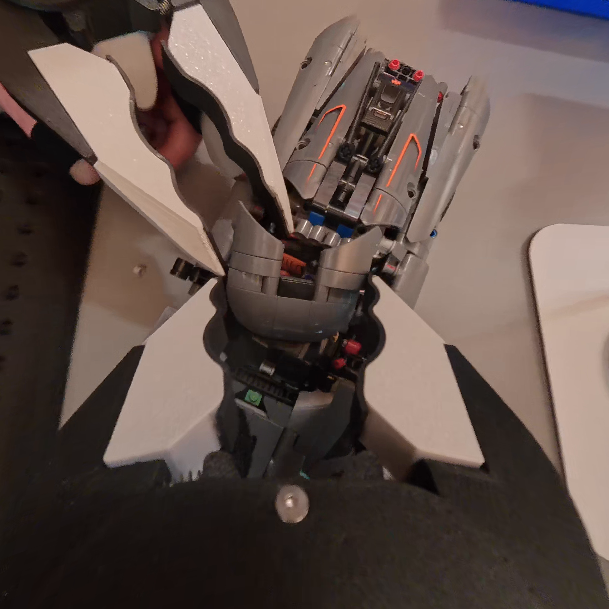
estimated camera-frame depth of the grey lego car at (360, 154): 15.6 cm.
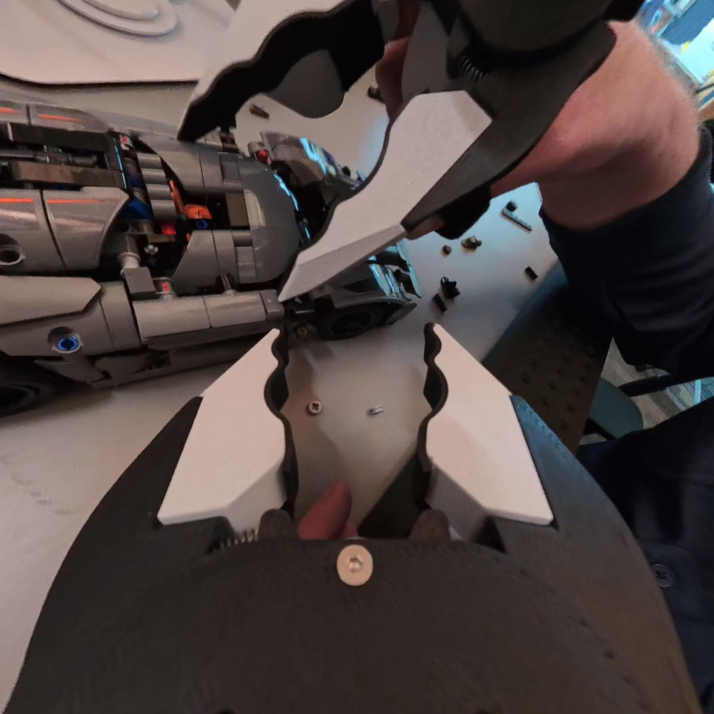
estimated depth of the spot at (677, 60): 401.1 cm.
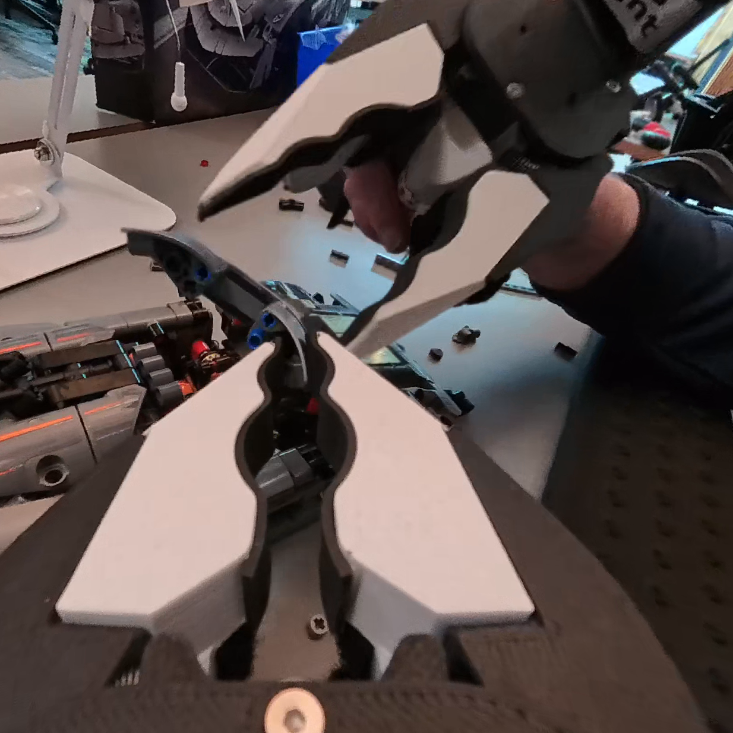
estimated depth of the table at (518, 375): 36.3 cm.
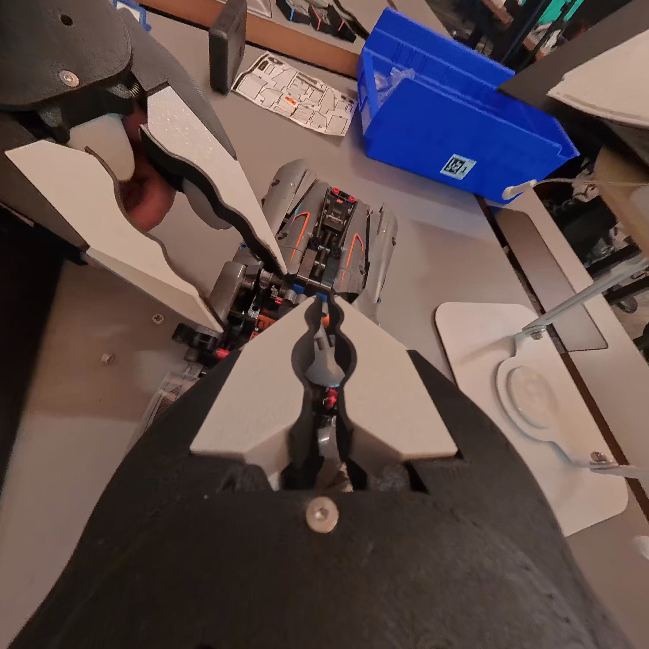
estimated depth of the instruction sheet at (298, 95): 41.0 cm.
